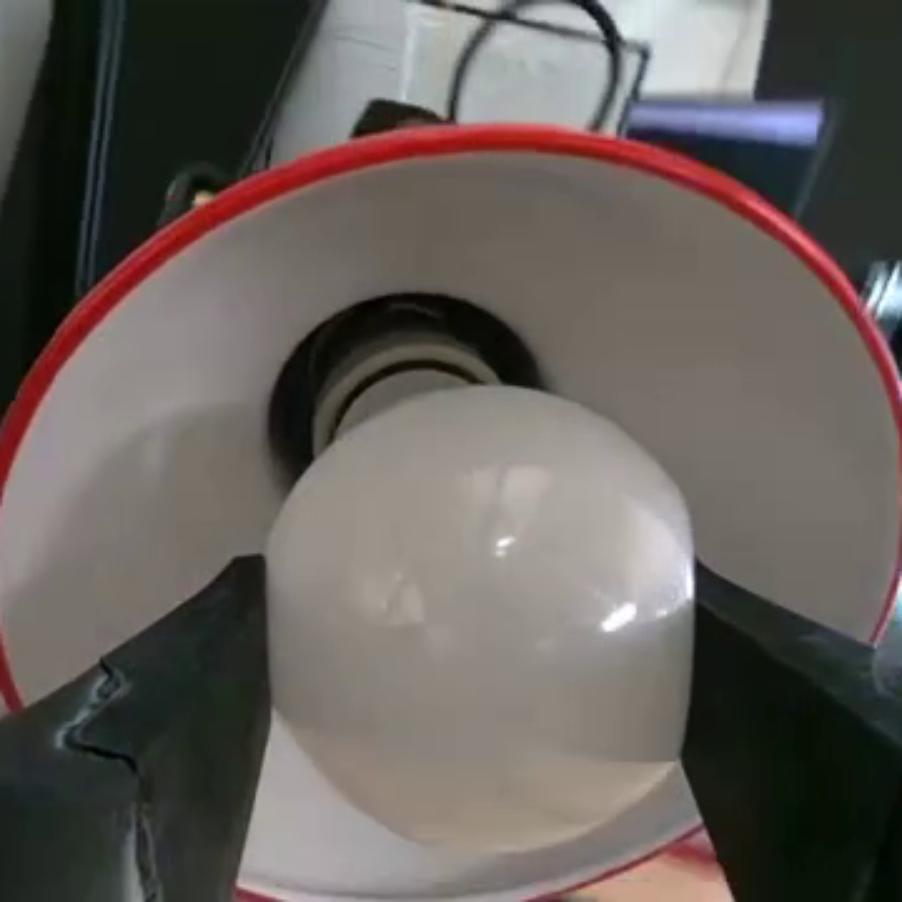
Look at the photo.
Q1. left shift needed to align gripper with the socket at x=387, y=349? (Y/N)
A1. Y

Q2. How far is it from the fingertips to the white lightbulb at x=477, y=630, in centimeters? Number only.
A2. 1.9

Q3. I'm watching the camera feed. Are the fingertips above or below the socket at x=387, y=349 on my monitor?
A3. below

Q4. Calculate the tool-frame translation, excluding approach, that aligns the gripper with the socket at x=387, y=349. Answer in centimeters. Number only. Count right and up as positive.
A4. -1.2, 2.5

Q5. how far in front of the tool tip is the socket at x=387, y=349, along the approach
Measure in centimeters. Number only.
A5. 3.4

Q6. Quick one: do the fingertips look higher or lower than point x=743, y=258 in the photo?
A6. lower

